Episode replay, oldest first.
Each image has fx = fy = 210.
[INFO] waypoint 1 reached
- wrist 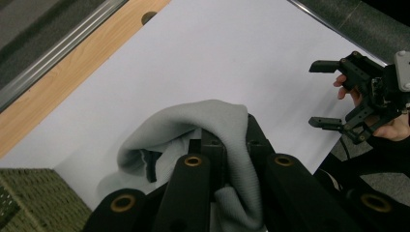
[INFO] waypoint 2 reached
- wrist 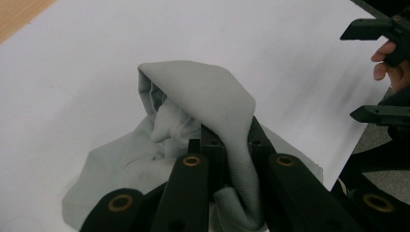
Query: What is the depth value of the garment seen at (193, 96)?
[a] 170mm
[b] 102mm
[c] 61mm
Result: [b] 102mm
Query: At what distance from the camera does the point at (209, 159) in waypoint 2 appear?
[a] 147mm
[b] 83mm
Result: [b] 83mm
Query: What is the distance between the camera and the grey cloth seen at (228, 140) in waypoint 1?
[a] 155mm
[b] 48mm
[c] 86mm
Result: [c] 86mm
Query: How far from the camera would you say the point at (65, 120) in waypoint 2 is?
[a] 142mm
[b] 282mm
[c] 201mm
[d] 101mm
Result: [b] 282mm
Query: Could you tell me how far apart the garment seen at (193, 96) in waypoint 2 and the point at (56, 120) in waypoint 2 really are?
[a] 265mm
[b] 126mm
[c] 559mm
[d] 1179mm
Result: [a] 265mm
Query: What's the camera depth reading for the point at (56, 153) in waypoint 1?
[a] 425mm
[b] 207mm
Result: [a] 425mm
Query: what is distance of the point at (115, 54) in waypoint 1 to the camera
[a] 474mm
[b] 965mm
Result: [a] 474mm
